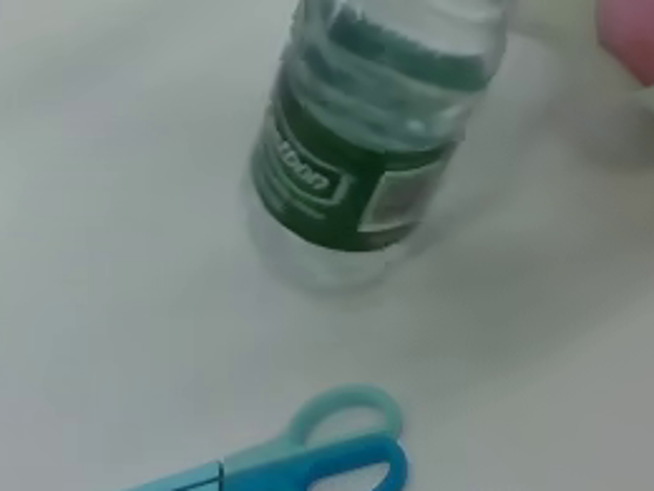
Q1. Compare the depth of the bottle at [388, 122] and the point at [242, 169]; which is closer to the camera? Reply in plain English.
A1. The bottle at [388, 122] is closest.

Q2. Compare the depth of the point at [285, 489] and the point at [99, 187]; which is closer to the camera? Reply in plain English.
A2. The point at [285, 489] is closest.

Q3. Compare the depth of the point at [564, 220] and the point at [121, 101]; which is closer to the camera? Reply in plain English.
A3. The point at [564, 220] is closest.

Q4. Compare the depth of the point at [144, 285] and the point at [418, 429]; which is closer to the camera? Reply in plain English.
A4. The point at [418, 429] is closest.

